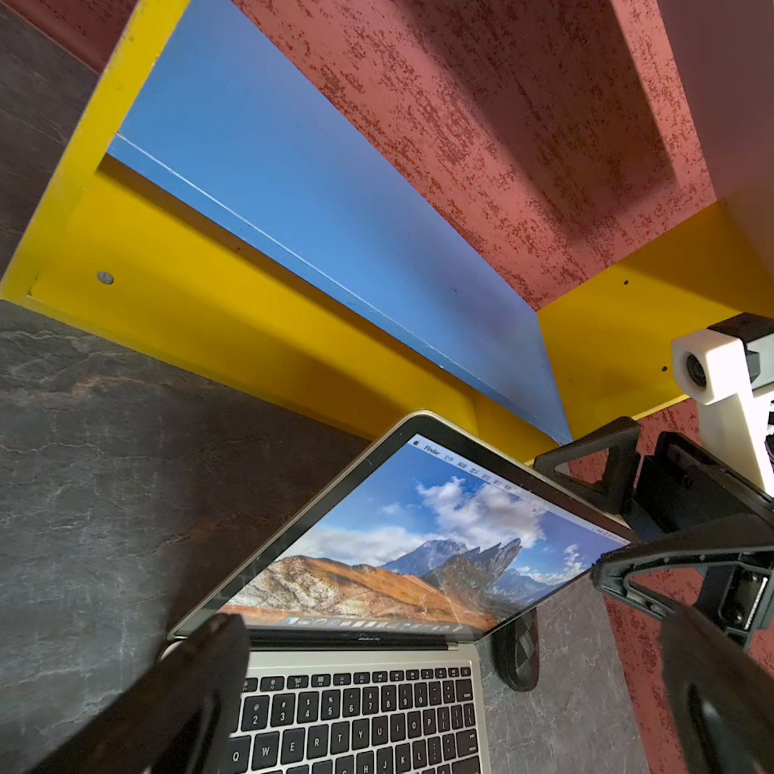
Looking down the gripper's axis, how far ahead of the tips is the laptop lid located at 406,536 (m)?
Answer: 0.138 m
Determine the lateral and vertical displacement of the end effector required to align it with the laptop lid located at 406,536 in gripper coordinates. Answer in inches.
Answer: 1.1 in to the left; 4.4 in down
